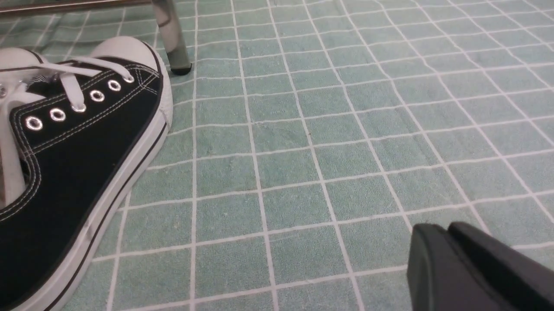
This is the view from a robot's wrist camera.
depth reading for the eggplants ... Eggplants not visible.
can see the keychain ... No.
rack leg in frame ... Yes.
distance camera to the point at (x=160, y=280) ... 23.1cm.
